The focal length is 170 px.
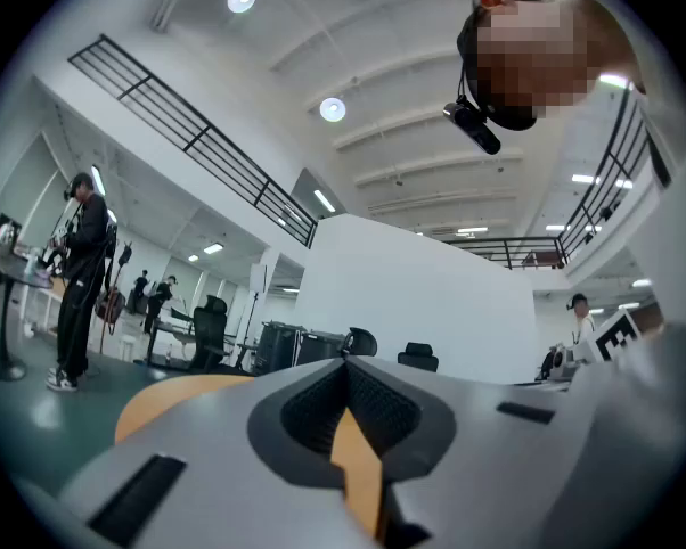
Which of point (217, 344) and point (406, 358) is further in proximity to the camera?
point (406, 358)

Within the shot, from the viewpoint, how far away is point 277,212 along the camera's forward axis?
3501mm

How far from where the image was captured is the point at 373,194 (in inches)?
241.01

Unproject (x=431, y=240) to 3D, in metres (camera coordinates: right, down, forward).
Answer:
(1.550, -0.591, 2.793)

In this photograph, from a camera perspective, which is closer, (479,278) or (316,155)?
(479,278)

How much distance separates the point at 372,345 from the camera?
1059 mm

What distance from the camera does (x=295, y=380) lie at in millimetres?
75

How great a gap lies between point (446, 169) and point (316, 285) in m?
5.246

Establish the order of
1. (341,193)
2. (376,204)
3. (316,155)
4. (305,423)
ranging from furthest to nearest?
1. (376,204)
2. (341,193)
3. (316,155)
4. (305,423)

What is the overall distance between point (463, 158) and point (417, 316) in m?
4.766

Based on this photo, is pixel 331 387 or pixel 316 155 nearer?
pixel 331 387

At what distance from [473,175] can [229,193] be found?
658.4cm

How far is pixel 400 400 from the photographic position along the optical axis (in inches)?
2.38

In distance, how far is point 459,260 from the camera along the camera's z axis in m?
2.469

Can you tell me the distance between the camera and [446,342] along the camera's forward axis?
2132 mm

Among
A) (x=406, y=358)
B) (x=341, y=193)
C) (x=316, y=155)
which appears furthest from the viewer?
(x=341, y=193)

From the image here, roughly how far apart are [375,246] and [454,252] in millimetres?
1402

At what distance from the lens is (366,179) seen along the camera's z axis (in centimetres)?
543.0

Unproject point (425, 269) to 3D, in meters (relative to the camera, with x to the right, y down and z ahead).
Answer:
(1.347, -0.082, 2.641)

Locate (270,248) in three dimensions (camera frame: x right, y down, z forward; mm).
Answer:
(-1412, -499, 3204)

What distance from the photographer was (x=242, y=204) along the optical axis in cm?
265.0

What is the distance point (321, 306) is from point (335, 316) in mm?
357

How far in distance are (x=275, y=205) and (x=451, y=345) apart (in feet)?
13.235
